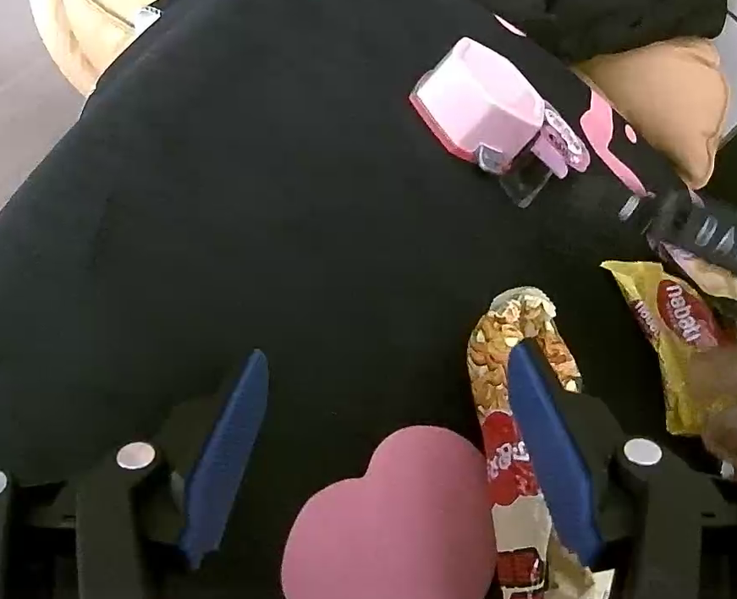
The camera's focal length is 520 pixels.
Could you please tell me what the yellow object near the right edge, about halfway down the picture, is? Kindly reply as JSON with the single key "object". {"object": "snack packet"}
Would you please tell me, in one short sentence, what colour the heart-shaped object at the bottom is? The heart-shaped object is pink.
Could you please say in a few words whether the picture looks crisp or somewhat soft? Somewhat soft and slightly blurry.
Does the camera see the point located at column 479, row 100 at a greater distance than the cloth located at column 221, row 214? Yes.
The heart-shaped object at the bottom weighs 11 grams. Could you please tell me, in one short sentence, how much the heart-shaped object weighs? The heart-shaped object weighs 11 grams.
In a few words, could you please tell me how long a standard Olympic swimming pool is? 50 metres long.
